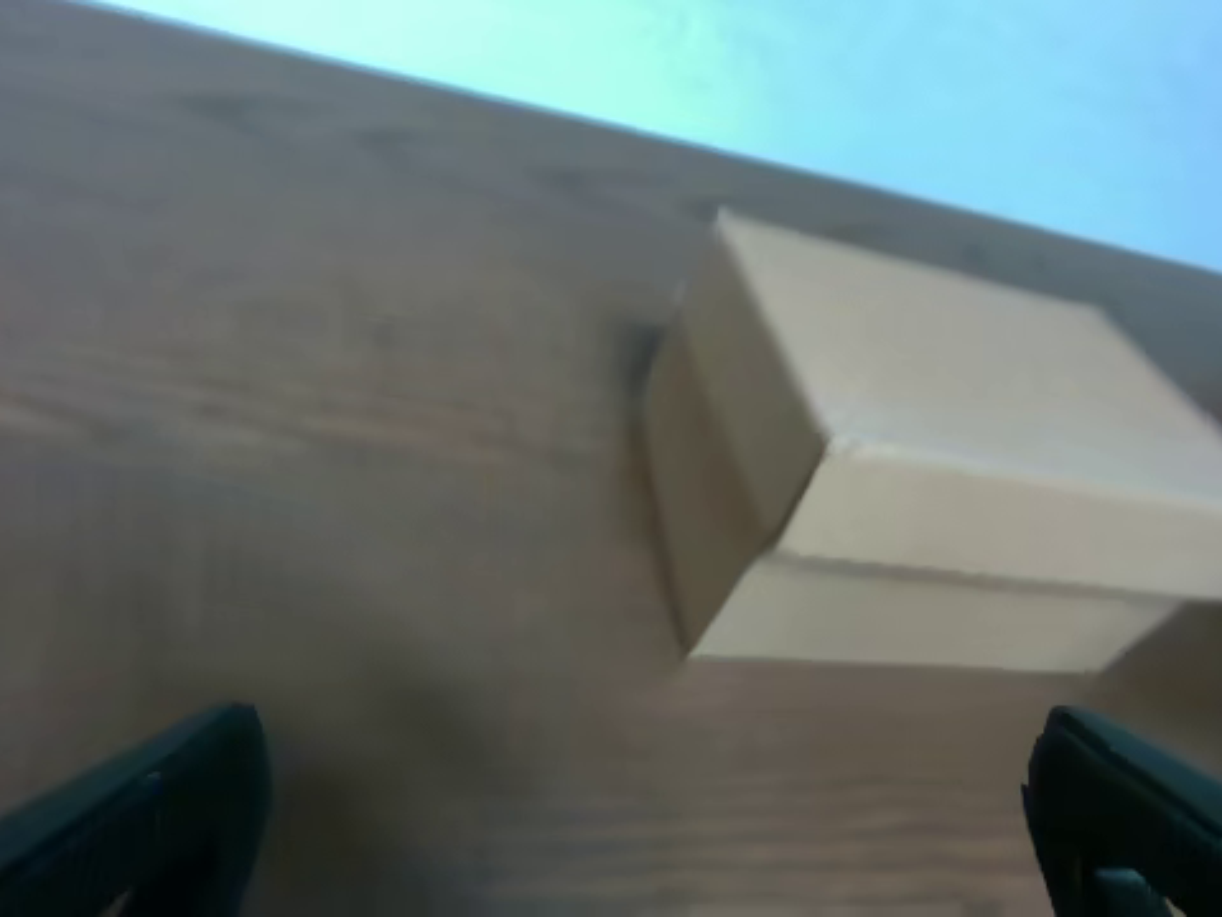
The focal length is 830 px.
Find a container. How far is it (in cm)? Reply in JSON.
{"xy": [971, 459], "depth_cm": 23.1}
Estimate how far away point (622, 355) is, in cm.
40.3
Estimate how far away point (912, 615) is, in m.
0.29
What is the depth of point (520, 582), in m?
0.29
